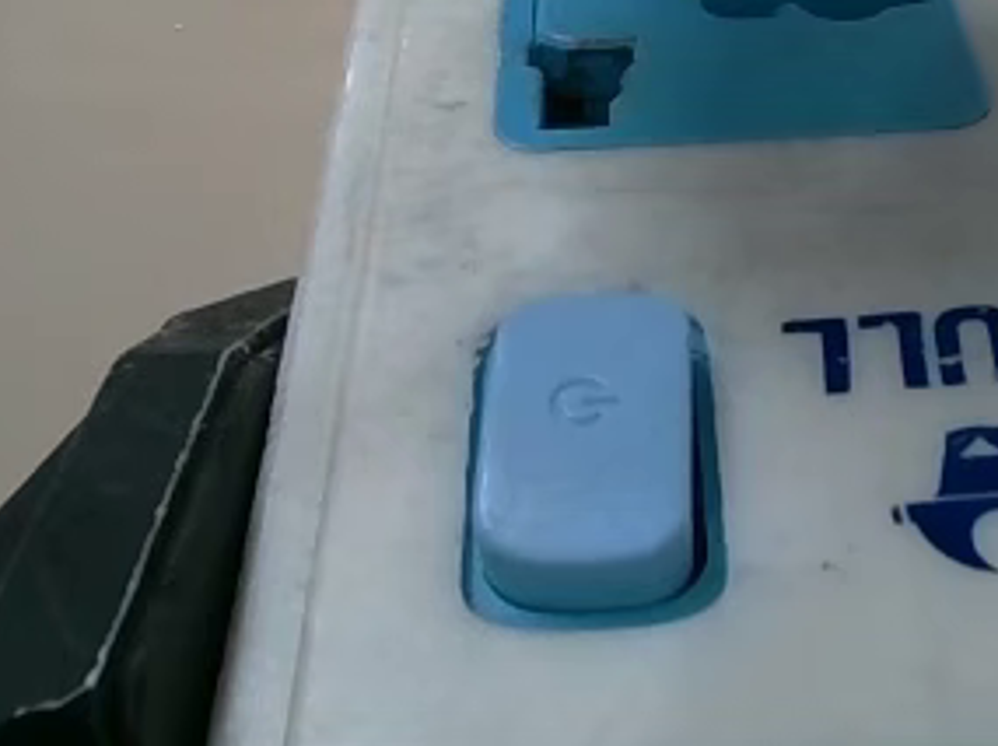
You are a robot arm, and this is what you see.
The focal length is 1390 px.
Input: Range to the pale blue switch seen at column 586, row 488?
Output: Approximately 6.5 cm
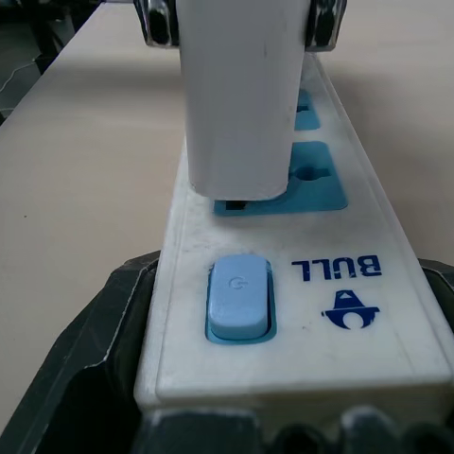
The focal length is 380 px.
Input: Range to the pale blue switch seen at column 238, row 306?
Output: Approximately 6.6 cm
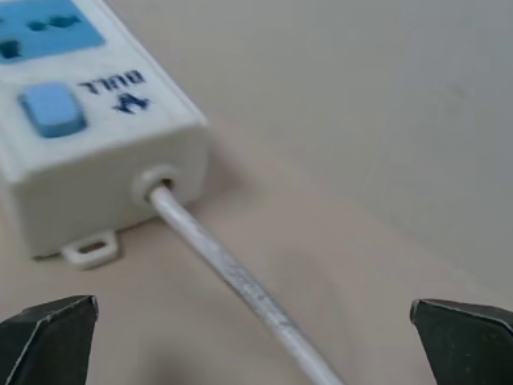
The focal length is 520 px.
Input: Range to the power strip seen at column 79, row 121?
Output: Approximately 13.7 cm
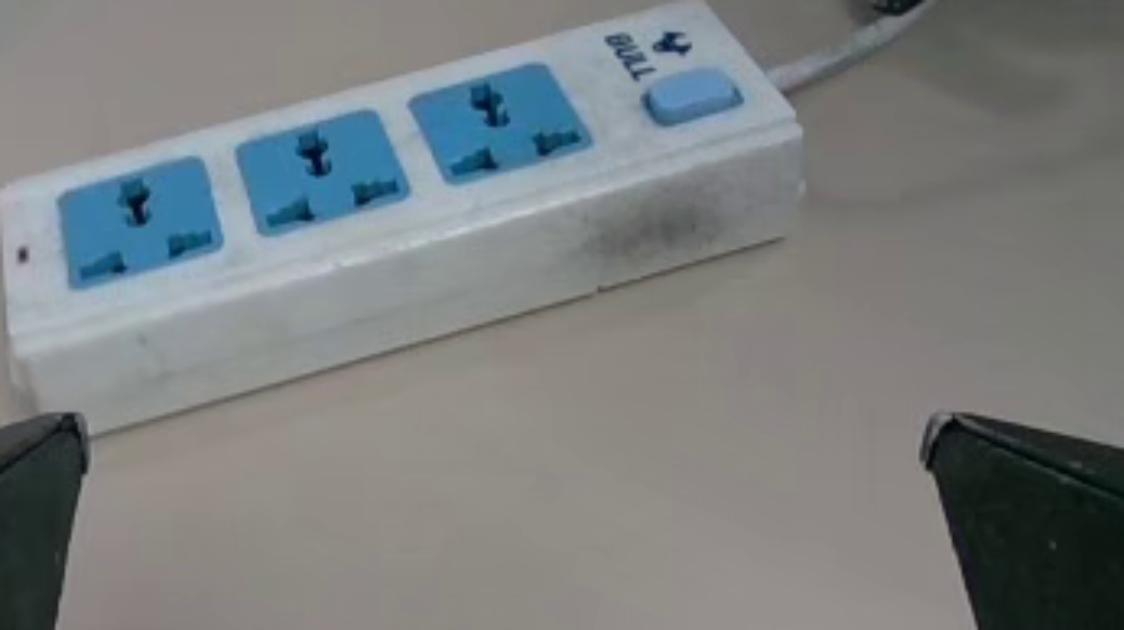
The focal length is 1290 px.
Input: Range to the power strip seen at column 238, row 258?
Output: Approximately 27.2 cm
